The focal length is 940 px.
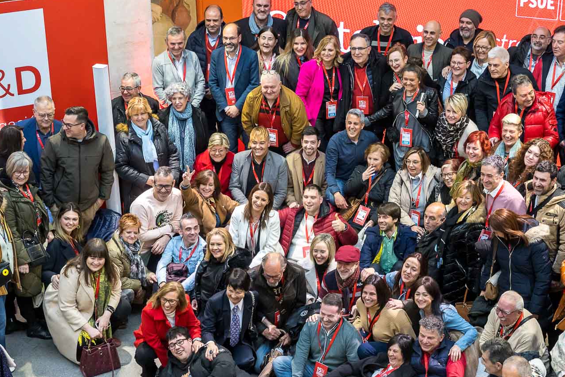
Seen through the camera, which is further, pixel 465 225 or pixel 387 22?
pixel 387 22

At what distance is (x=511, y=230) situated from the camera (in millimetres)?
7055

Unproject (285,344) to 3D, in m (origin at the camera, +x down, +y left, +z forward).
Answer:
(1.30, -0.03, 7.81)

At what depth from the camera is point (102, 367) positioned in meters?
7.89

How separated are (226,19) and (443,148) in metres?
7.34

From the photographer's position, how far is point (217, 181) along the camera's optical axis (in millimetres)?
8868

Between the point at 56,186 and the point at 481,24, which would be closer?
the point at 56,186

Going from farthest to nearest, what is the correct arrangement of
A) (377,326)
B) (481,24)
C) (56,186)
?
(481,24)
(56,186)
(377,326)

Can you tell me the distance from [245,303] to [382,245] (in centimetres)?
133

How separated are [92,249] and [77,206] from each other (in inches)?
47.0

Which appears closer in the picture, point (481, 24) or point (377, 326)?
point (377, 326)

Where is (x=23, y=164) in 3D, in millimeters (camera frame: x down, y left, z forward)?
(-201, 2227, 8174)

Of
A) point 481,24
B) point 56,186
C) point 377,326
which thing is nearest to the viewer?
point 377,326

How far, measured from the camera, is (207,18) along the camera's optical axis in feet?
32.0

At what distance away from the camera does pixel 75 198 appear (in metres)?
8.80

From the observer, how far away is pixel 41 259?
27.0 feet

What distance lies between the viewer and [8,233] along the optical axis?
8040 millimetres

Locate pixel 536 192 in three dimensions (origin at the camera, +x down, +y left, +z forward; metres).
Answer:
(0.04, -2.06, 7.58)

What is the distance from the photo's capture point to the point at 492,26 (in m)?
10.7

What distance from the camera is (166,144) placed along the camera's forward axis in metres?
9.17

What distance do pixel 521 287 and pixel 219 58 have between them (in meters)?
3.97

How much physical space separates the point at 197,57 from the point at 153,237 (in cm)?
209

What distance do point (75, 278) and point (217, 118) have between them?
2.73m
